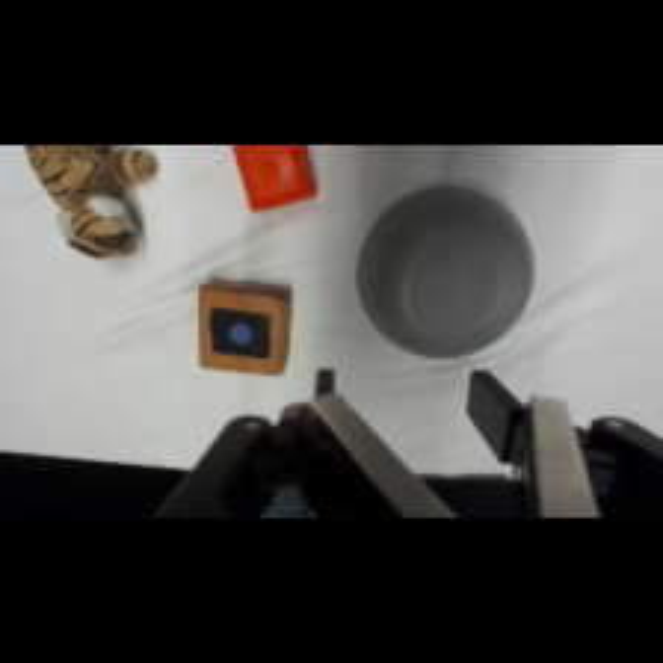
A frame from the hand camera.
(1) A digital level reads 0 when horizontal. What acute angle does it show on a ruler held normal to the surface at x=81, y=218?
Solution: 74°
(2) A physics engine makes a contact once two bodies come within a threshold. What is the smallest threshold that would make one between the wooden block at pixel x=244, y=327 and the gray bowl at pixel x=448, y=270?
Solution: 6.9 centimeters
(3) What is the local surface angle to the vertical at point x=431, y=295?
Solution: 85°
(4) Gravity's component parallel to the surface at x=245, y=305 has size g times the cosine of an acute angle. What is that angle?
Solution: 88°
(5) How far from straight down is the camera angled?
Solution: 19°
